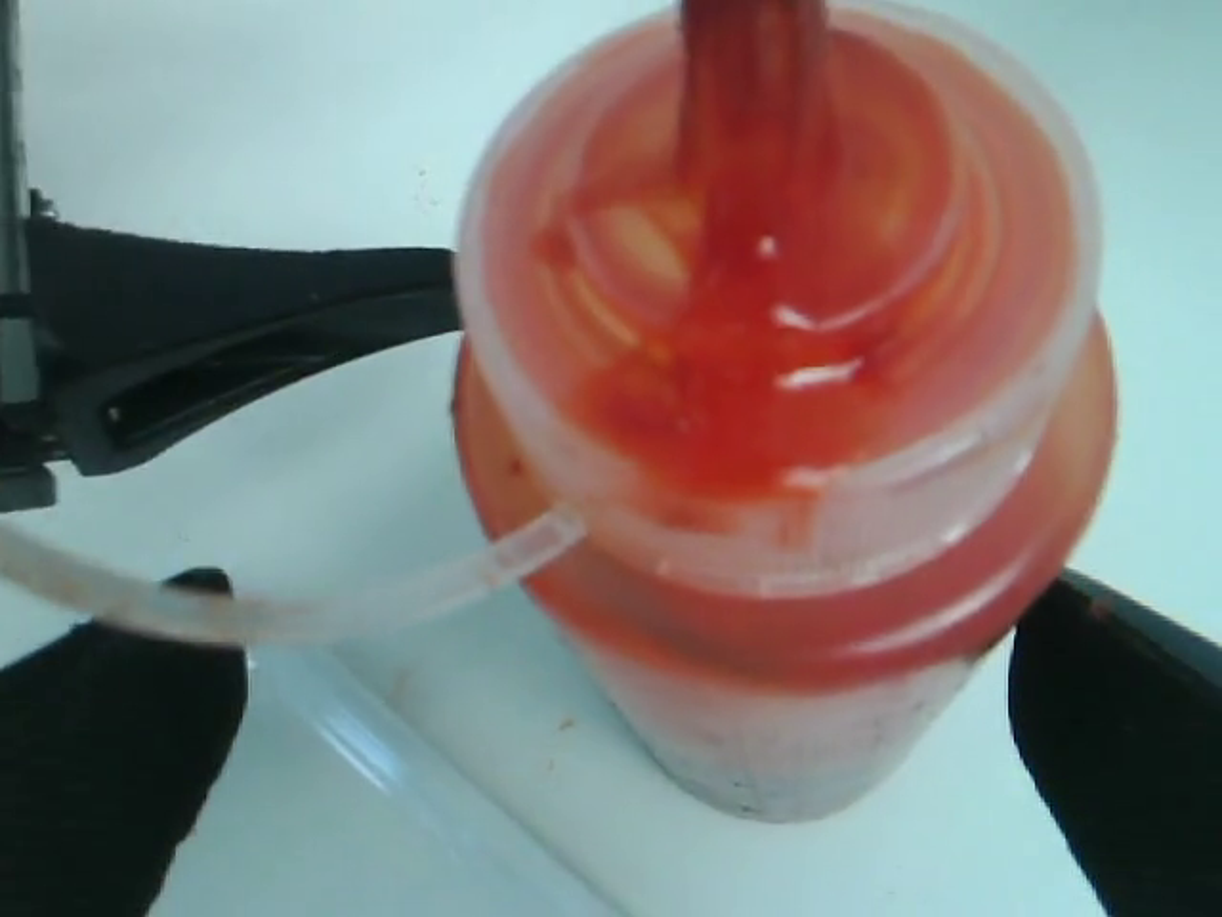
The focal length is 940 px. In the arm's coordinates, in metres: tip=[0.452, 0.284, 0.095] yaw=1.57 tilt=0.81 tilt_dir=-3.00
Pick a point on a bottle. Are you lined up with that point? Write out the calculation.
Bottle: at (800, 574)
Where the gripper would land if lowered vertically: (622, 686)
Error right in the image: about 0.021 m
Error up in the image: about 0.002 m
Image right, in the arm's axes = (cos(yaw), sin(yaw)) = (cos(1.57), sin(1.57)) = (0.001, 1.000)
Image up, in the arm's axes = (-sin(yaw), cos(yaw)) = (-1.000, 0.001)
Move = error right * image right + error up * image up = 0.021 * (0.001, 1.000) + 0.002 * (-1.000, 0.001) = (-0.002, 0.021) m
Target = tip + move = (0.452, 0.284) + (-0.002, 0.021) = (0.450, 0.305) m
Distance to move = sqrt((-0.002)^2 + 0.021^2) = 0.021 m
Lined up (within 0.02 m)? 0.021 >= 0.02, so no
